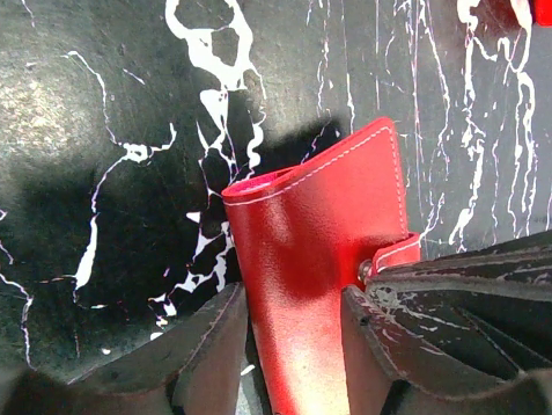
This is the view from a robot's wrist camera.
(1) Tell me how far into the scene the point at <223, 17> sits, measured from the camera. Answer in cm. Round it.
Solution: The camera is 13 cm from the point at <223, 17>.
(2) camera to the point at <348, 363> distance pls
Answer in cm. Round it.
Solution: It's roughly 12 cm from the lens.
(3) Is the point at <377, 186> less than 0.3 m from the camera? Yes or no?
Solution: yes
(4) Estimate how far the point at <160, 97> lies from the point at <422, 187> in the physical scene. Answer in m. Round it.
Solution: Somewhere around 0.13 m.
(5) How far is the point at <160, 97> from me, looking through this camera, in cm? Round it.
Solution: Depth: 13 cm.
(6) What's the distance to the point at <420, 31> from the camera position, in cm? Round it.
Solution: The depth is 18 cm.
